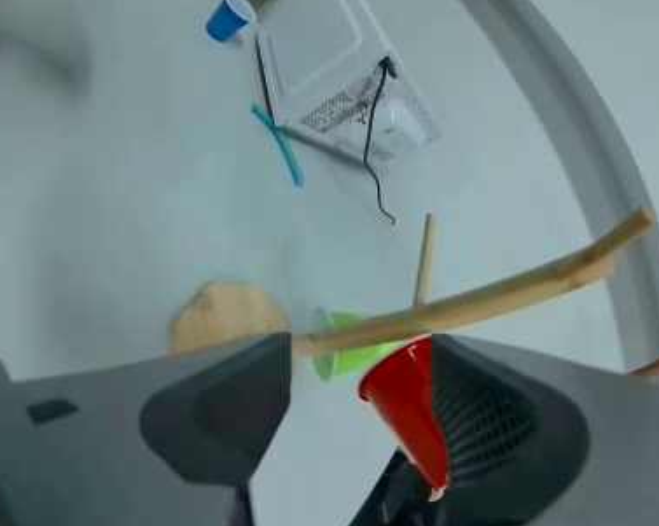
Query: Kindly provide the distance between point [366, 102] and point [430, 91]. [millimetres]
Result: Roughly 587 mm in a straight line.
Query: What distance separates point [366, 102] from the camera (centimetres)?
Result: Roughly 41.5 cm.
